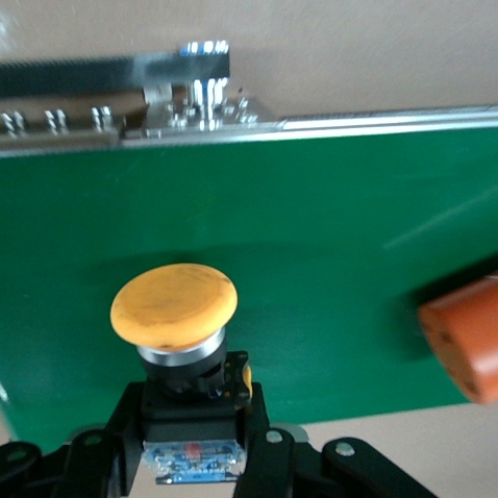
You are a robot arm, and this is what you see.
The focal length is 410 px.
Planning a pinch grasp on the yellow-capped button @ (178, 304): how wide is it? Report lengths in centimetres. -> About 3.9 centimetres, judging by the image.
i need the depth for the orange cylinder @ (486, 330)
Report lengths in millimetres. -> Depth: 156 millimetres.
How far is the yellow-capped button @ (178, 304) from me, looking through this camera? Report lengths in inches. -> About 4.9 inches from the camera.
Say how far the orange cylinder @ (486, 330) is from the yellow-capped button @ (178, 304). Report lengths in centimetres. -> Close to 12.2 centimetres.
